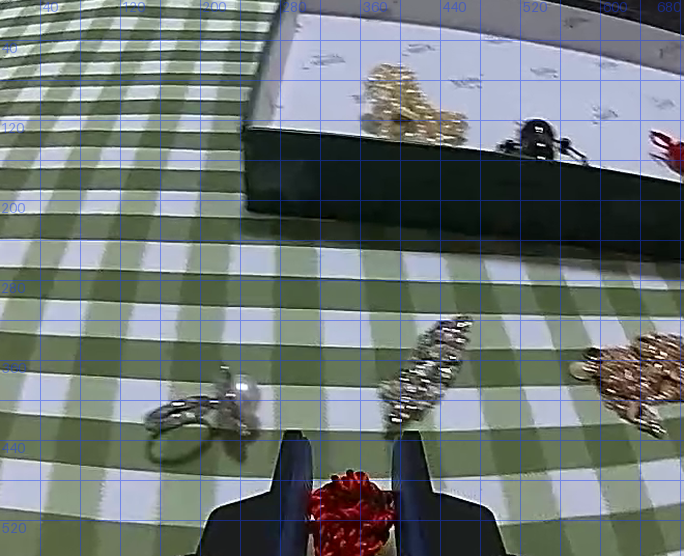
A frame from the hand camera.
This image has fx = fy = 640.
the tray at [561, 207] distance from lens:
21.5 centimeters
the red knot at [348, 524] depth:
11.5 centimeters
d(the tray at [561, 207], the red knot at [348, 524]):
14.4 centimeters
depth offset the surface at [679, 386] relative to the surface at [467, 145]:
-9.2 centimeters
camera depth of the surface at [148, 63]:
30.8 centimeters
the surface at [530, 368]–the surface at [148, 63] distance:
24.3 centimeters
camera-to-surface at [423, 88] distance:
30.5 centimeters
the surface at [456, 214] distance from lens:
22.0 centimeters
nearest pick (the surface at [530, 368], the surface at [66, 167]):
the surface at [530, 368]
